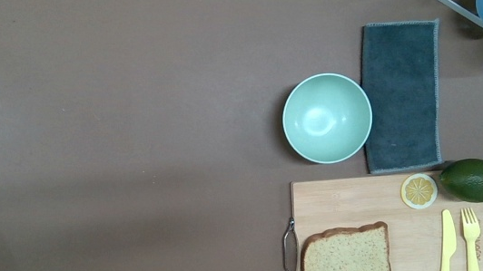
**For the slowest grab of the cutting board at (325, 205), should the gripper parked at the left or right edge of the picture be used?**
left

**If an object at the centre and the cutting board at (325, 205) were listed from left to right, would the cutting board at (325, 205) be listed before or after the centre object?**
after

